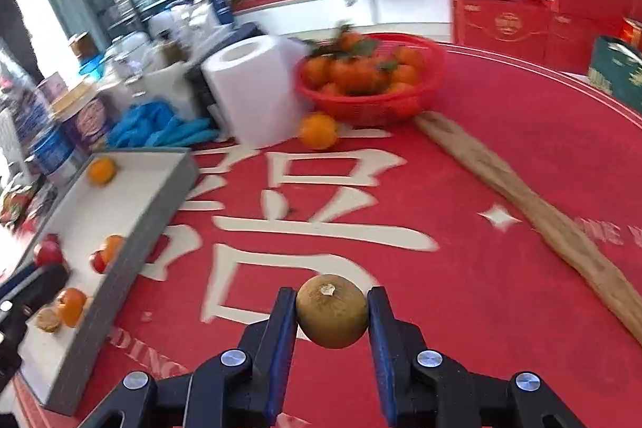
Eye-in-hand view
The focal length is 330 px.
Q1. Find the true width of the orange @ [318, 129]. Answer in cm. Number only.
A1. 3.5

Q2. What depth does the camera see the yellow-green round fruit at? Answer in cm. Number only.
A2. 10.4

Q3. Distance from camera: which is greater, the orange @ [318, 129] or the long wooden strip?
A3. orange

